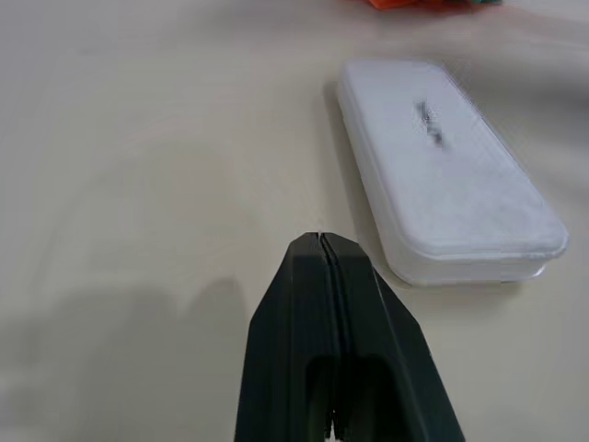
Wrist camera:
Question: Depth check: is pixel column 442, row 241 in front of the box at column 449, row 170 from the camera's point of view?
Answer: Yes.

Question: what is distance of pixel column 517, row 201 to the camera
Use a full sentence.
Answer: The distance from the camera to pixel column 517, row 201 is 15.3 cm.

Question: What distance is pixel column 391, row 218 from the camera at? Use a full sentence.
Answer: The range from the camera to pixel column 391, row 218 is 15.0 cm.

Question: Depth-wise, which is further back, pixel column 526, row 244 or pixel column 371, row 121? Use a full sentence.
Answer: Comparing pixel column 526, row 244 with pixel column 371, row 121, the object at greater depth is pixel column 371, row 121.

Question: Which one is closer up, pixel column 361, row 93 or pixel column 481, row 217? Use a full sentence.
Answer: Of pixel column 361, row 93 and pixel column 481, row 217, the one in front from the camera's view is pixel column 481, row 217.

